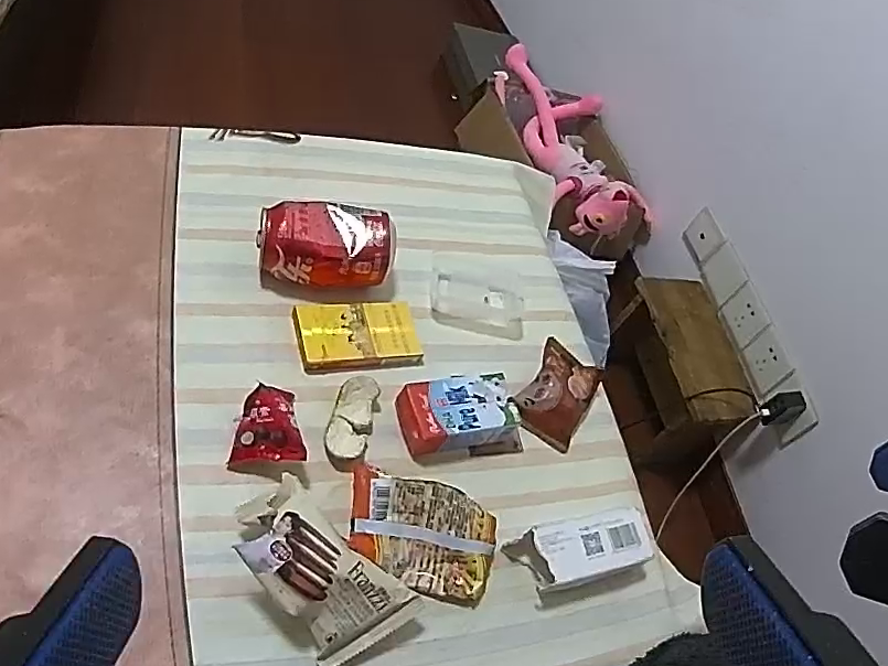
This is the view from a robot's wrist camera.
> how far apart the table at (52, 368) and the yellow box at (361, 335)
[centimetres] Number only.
25.2
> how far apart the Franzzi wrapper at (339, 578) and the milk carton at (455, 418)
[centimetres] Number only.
16.5
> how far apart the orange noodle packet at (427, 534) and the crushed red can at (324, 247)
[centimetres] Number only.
24.3
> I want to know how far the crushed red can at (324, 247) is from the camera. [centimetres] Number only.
54.7
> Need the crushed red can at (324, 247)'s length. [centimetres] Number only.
11.4
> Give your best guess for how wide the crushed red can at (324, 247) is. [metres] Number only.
0.076
